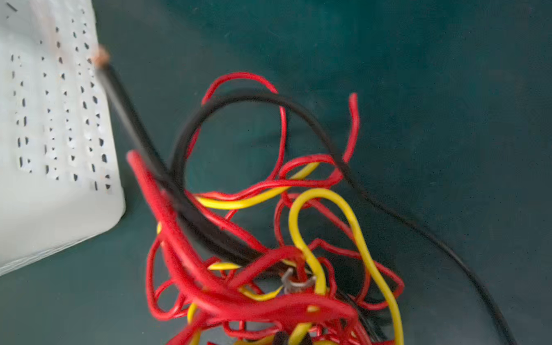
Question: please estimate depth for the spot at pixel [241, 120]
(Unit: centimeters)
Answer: ~19.2cm.

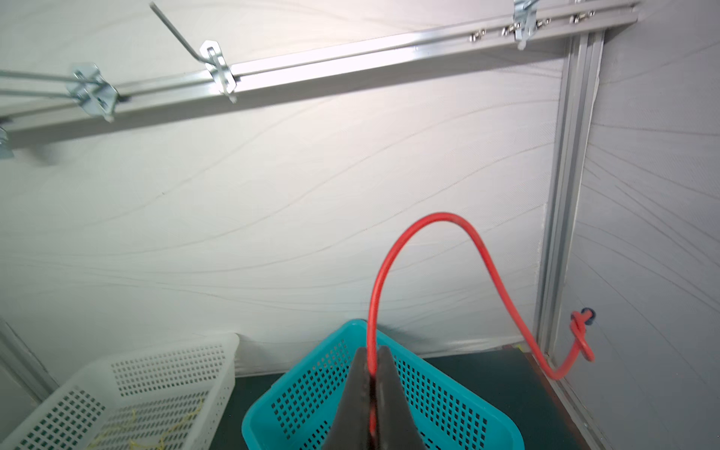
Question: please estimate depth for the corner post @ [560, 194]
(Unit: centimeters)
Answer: ~44.6cm.

